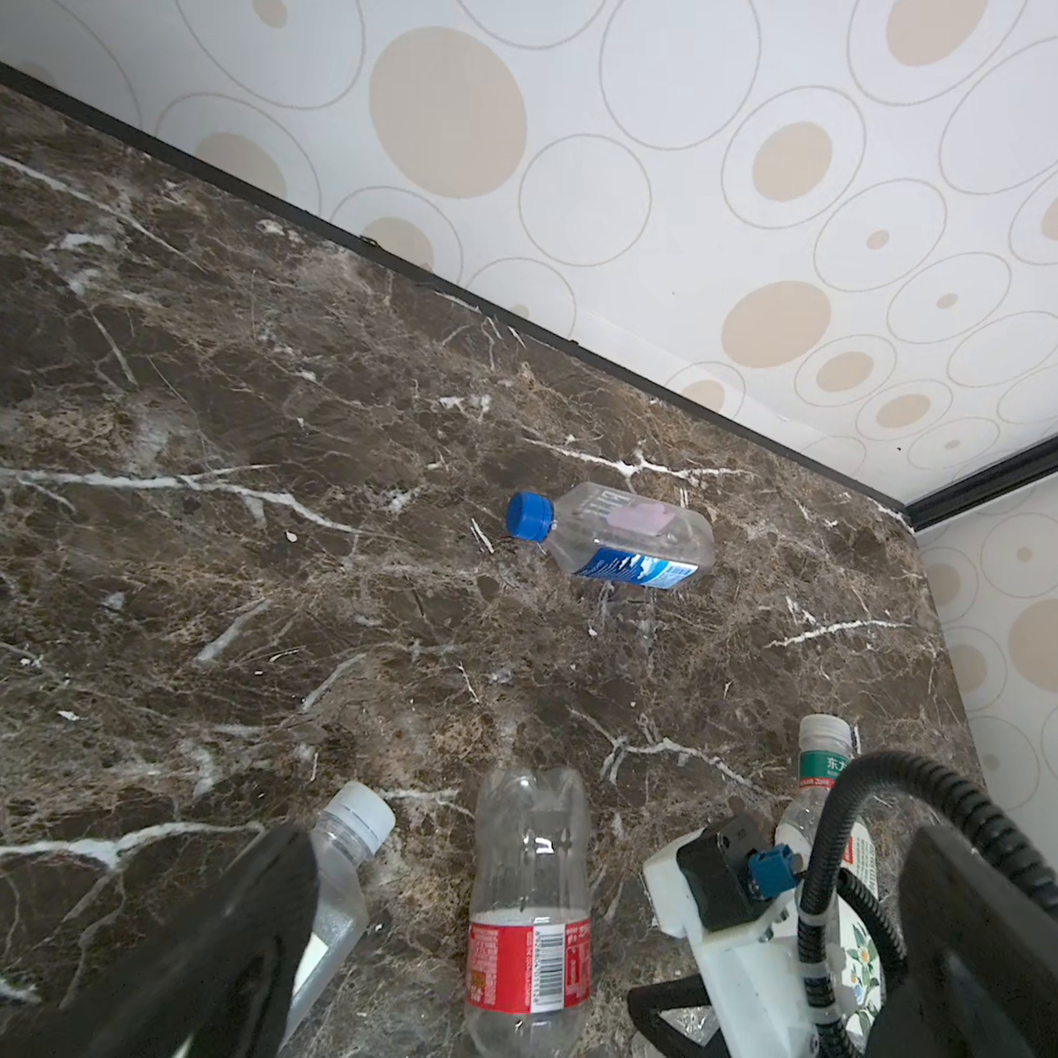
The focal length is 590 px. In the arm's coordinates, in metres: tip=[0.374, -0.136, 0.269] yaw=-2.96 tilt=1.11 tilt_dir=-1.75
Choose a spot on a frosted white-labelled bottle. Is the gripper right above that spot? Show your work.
Frosted white-labelled bottle: pixel (342, 851)
Going straight down, the gripper lands at: (277, 891)
Error right in the picture: about 0.017 m
Error up in the picture: about 0.014 m
Picture right, in the arm's axes = (cos(yaw), sin(yaw)) = (cos(-2.96), sin(-2.96)) = (-0.984, -0.181)
Picture up, in the arm's axes = (-sin(yaw), cos(yaw)) = (0.181, -0.984)
Move = error right * picture right + error up * picture up = 0.017 * (-0.984, -0.181) + 0.014 * (0.181, -0.984) = (-0.014, -0.017) m
New position = tip + move = (0.374, -0.136) + (-0.014, -0.017) = (0.360, -0.153) m
Length of the move = sqrt((-0.014)^2 + (-0.017)^2) = 0.022 m
Lined up (within 0.02 m)? 0.022 >= 0.02, so no
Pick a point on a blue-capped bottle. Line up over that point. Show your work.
Blue-capped bottle: pixel (618, 542)
Going straight down, the gripper lands at: (277, 891)
Error right in the picture: about 0.158 m
Error up in the picture: about 0.195 m
Picture right, in the arm's axes = (cos(yaw), sin(yaw)) = (cos(-2.96), sin(-2.96)) = (-0.984, -0.181)
Picture up, in the arm's axes = (-sin(yaw), cos(yaw)) = (0.181, -0.984)
Move = error right * picture right + error up * picture up = 0.158 * (-0.984, -0.181) + 0.195 * (0.181, -0.984) = (-0.120, -0.220) m
New position = tip + move = (0.374, -0.136) + (-0.120, -0.220) = (0.254, -0.356) m
Length of the move = sqrt((-0.120)^2 + (-0.220)^2) = 0.251 m
Lined up to begin with (within 0.02 m)? 0.251 >= 0.02, so no
